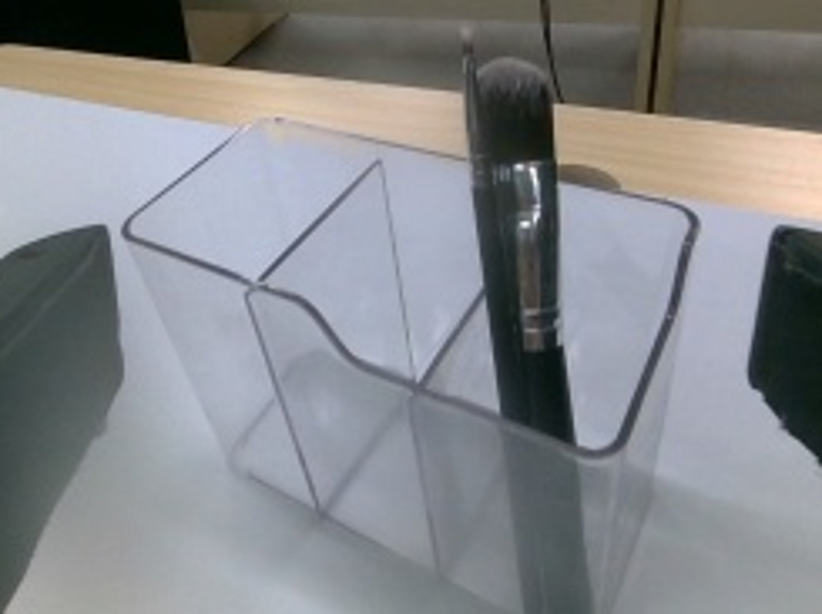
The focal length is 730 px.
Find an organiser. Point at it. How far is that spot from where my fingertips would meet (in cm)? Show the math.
Where the fingertips would meet: at (428, 265), depth ≈ 11.2 cm
Organiser: at (306, 243), depth ≈ 18.1 cm
Forward = object depth − fingertip depth = 18.1 − 11.2 = 6.9 cm
Right of the fingertips ≈ -2.4 cm
Down from the fingertips ≈ 0.0 cm
Total distance = √(forward² + right² + down²) = √(6.9² + (-2.4)² + 0.0²) = 7.3 cm
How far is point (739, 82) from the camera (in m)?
1.549
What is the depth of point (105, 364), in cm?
9.0
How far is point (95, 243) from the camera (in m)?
0.089
